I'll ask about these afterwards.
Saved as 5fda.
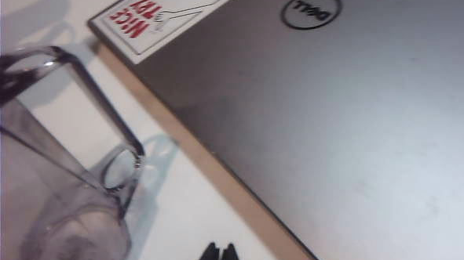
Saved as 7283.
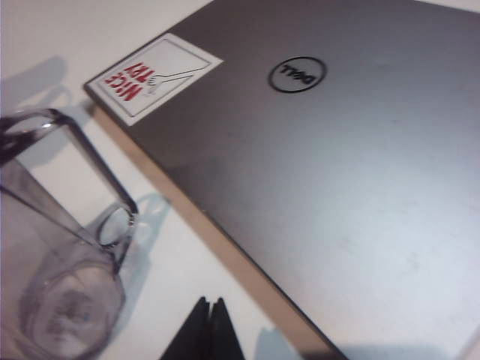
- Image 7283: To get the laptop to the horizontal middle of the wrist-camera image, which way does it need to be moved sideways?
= left
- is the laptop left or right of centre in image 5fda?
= right
